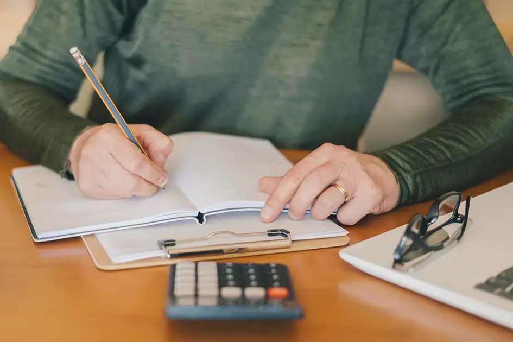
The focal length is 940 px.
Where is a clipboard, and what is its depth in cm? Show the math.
Position in the image: (210, 248)
Edge pixels: (92, 257), (349, 241)
Span in pixels = sqrt((349 - 92)^2 + (257 - 241)^2) = 257 px
True span: about 21.8 cm
Distance = focal length * true span / span in pixels = 940 * 21.8 / 257 = 79.7 cm
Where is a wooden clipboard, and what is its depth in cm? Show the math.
Position in the image: (156, 261)
Edge pixels: (93, 258), (349, 240)
Span in pixels = sqrt((349 - 93)^2 + (258 - 240)^2) = 257 px
True span: about 21.8 cm
Distance = focal length * true span / span in pixels = 940 * 21.8 / 257 = 79.7 cm
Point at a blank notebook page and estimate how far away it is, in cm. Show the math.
Position in the image: (85, 209)
Edge pixels: (21, 195), (194, 212)
Span in pixels = sqrt((194 - 21)^2 + (212 - 195)^2) = 174 px
True span: about 16.0 cm
Distance = focal length * true span / span in pixels = 940 * 16.0 / 174 = 86.4 cm
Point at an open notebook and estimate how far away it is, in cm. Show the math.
Position in the image: (181, 198)
Edge pixels: (25, 214), (291, 163)
Span in pixels = sqrt((291 - 25)^2 + (214 - 163)^2) = 271 px
True span: about 25.6 cm
Distance = focal length * true span / span in pixels = 940 * 25.6 / 271 = 88.8 cm
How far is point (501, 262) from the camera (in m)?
0.76
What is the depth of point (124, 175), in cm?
86.0
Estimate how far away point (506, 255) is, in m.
0.77
